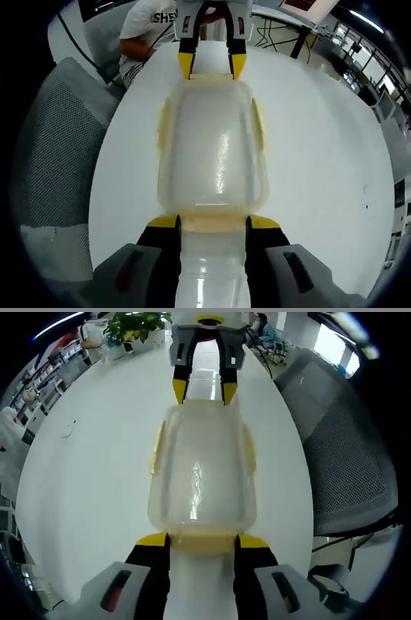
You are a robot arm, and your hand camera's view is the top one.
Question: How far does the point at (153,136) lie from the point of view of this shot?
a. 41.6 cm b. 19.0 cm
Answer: b.

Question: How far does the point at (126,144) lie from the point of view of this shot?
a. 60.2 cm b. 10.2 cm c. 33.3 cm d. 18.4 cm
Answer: d.

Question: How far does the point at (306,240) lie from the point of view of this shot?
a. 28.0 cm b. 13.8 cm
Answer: b.

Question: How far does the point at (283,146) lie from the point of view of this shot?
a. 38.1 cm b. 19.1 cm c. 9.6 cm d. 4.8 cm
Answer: b.

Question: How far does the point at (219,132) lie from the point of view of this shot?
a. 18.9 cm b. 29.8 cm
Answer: a.

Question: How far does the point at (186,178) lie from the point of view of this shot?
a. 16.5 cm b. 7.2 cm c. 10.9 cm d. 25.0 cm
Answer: a.

